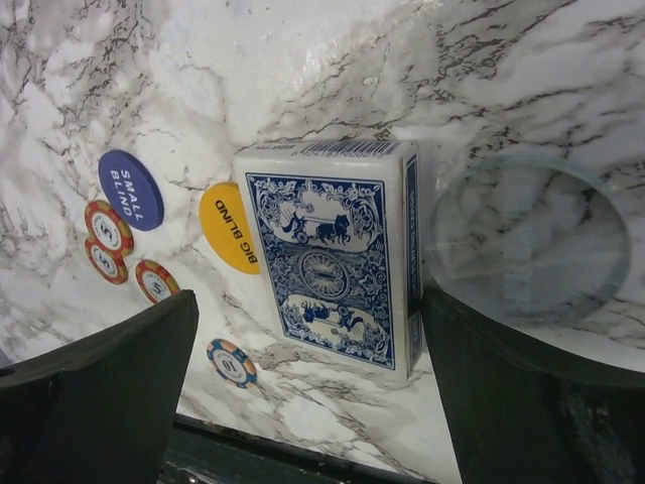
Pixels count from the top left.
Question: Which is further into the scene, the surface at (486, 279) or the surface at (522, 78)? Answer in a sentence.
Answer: Comparing the surface at (522, 78) and the surface at (486, 279), the more distant object is the surface at (486, 279).

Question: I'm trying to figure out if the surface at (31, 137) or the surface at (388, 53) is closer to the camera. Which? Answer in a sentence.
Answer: Between the surface at (31, 137) and the surface at (388, 53), the one more in the foreground is the surface at (388, 53).

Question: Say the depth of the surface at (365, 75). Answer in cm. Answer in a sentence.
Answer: The camera's distance to the surface at (365, 75) comes out to 12.5 cm.

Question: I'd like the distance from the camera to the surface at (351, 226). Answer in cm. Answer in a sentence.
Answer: From where the picture was taken, the surface at (351, 226) is about 13.0 cm away.

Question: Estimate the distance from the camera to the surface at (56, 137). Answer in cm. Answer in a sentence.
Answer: The camera's distance to the surface at (56, 137) comes out to 23.6 cm.

